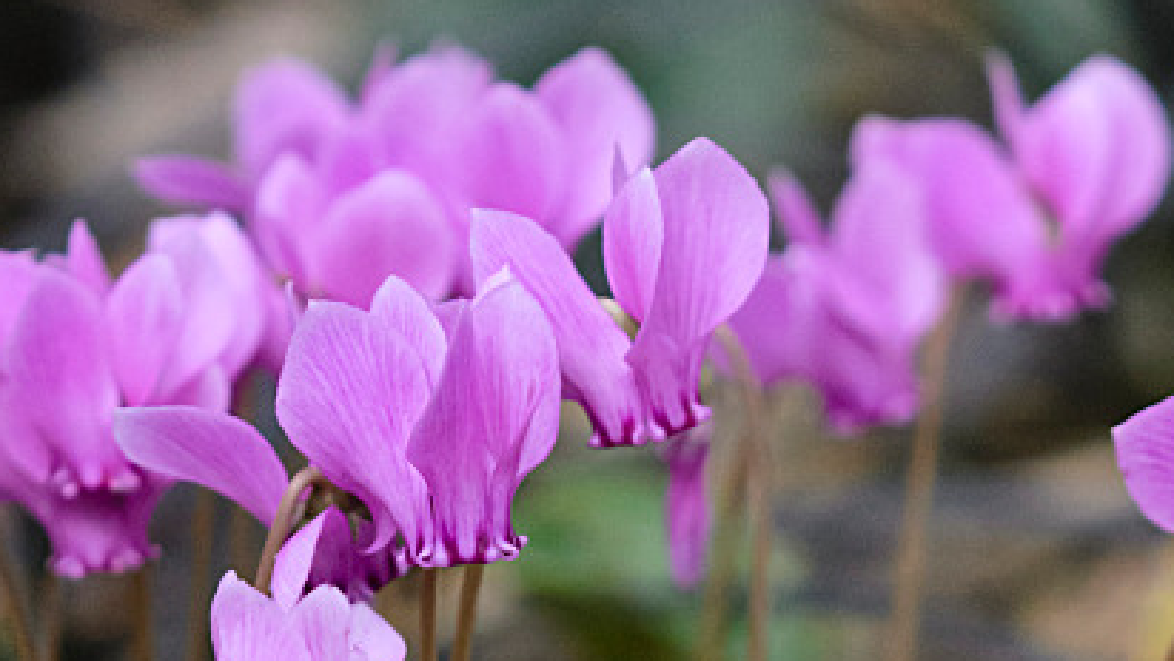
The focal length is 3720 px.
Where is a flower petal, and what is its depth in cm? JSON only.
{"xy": [357, 408], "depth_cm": 32.2}
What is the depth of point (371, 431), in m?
0.323
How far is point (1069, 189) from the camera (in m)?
0.409
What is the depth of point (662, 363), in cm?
33.7
